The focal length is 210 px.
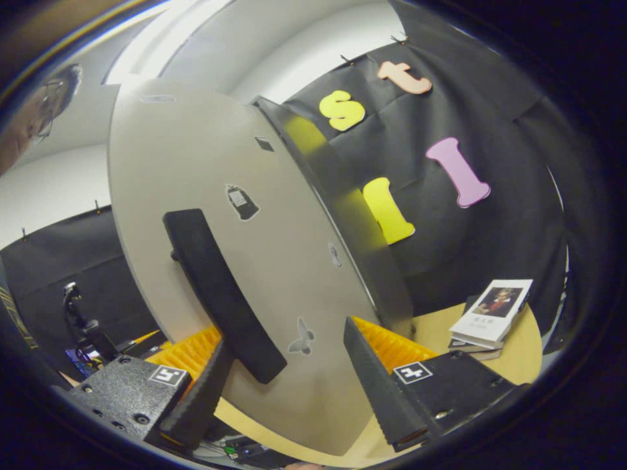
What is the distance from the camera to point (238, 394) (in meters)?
0.10

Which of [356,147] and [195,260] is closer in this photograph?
[195,260]

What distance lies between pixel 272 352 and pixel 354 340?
5.6cm

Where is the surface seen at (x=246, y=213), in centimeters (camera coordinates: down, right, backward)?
(-2.7, -7.0, -21.2)

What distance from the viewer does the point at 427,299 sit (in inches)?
26.25

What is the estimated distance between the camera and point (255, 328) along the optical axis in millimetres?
119

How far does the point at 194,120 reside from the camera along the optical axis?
0.20 m

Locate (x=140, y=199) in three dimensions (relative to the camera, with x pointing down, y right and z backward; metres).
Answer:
(-0.032, -0.127, -0.114)

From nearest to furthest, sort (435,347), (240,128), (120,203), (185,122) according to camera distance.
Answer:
(120,203), (185,122), (240,128), (435,347)

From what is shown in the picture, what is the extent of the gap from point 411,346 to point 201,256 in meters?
0.13

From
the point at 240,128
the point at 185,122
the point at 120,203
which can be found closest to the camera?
the point at 120,203

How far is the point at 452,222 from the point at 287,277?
0.66 meters

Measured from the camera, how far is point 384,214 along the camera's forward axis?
0.77m

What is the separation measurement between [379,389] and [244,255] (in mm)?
162

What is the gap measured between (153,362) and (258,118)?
1.561ft

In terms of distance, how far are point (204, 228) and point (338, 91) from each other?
106.3cm

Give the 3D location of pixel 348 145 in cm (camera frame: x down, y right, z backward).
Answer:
(-44.2, 16.2, -83.3)

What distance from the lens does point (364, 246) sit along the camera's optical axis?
415mm

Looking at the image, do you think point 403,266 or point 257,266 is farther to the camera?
point 403,266

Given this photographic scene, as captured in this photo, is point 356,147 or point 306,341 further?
point 356,147

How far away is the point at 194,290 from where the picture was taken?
0.329 feet

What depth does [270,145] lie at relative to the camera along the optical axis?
342 mm

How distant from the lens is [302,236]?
279 millimetres
